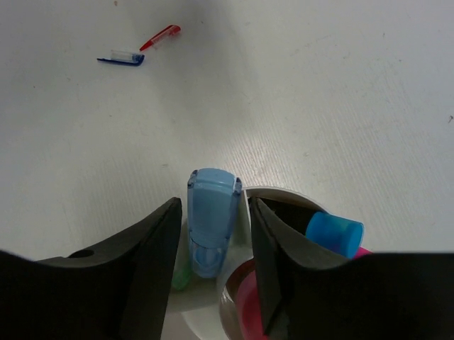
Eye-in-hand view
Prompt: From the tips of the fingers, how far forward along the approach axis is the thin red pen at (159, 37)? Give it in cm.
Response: 23.6 centimeters from the fingertips.

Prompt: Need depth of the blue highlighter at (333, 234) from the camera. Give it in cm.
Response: Close to 18.2 centimeters.

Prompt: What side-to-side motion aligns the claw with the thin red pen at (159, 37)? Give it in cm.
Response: Should be 7.2 centimeters left.

